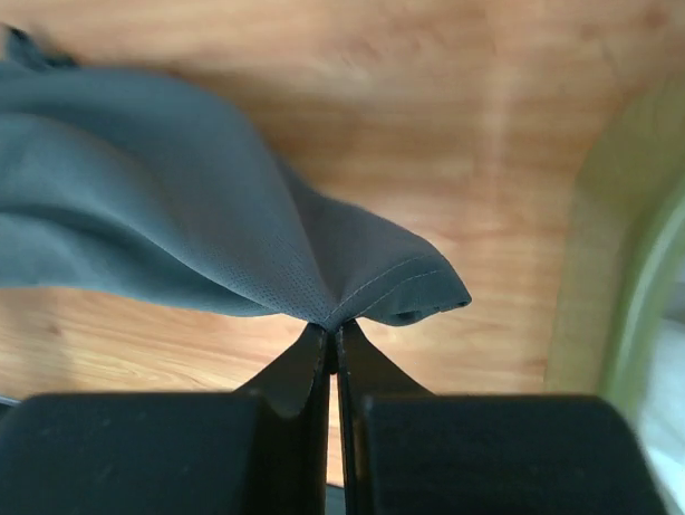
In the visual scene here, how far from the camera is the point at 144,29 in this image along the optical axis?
29.4 centimetres

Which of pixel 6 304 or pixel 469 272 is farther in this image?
pixel 6 304

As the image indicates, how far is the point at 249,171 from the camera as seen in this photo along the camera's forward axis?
24.5cm

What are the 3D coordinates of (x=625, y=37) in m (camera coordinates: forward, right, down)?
(0.214, 0.142, -0.110)

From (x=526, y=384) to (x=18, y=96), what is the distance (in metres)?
0.427

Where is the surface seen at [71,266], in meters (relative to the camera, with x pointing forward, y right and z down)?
(0.304, -0.194, 0.006)

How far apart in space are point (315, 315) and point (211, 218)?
0.397ft

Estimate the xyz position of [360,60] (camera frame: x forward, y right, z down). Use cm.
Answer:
(25.8, 1.1, -11.8)

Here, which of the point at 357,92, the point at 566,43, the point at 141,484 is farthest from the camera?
the point at 357,92

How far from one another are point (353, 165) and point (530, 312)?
0.150m

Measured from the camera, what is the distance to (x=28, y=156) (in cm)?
29.3

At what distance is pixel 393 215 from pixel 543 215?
0.300 ft

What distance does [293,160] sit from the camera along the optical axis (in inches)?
11.58

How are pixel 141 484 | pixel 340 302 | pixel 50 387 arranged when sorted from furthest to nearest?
pixel 50 387 > pixel 340 302 > pixel 141 484

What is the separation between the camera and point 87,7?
301mm

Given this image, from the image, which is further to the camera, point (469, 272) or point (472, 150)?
point (469, 272)

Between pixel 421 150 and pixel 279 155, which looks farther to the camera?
pixel 279 155

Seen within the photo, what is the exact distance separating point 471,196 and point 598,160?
0.070 m

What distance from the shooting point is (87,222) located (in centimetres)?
29.1

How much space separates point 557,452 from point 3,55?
0.453 m

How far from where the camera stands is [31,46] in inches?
12.76

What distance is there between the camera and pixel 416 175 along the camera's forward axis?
272mm

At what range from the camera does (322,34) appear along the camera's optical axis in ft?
0.849
